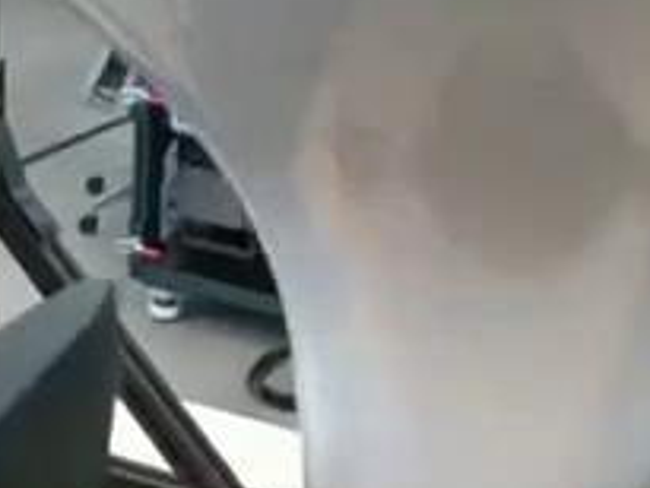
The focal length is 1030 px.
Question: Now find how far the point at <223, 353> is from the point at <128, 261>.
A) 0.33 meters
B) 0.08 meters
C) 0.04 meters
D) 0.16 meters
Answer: A

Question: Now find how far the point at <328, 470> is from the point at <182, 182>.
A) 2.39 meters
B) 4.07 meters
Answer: A

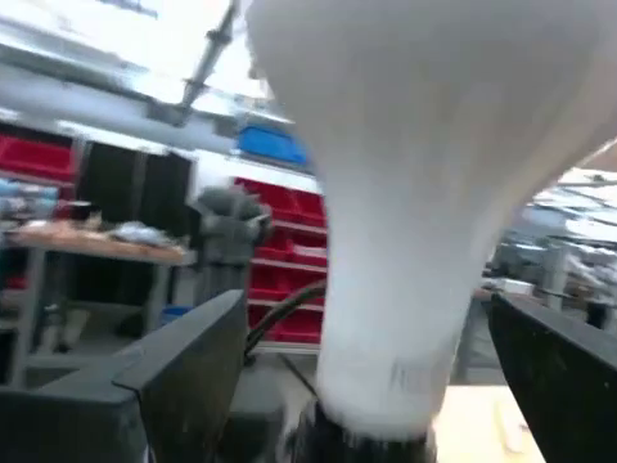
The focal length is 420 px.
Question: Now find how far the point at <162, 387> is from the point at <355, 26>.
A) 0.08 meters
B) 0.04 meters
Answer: A

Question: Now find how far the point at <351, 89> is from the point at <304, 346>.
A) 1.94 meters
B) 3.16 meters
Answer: B

